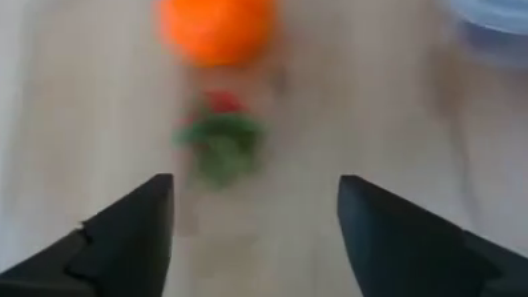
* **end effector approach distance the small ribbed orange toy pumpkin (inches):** 3.6
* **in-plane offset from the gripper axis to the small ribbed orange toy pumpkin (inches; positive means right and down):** (-0.4, -1.5)
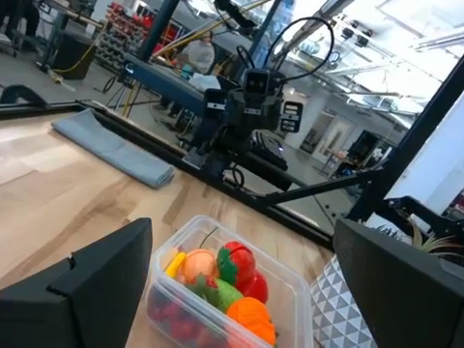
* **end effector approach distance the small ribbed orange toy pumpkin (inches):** 4.9
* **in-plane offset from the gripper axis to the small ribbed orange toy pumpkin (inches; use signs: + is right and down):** (1.1, 6.7)
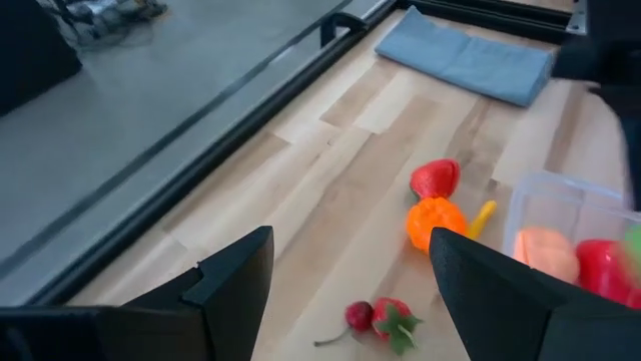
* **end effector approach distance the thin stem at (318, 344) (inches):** 4.2
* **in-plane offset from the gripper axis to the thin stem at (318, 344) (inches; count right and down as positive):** (-0.5, 6.2)
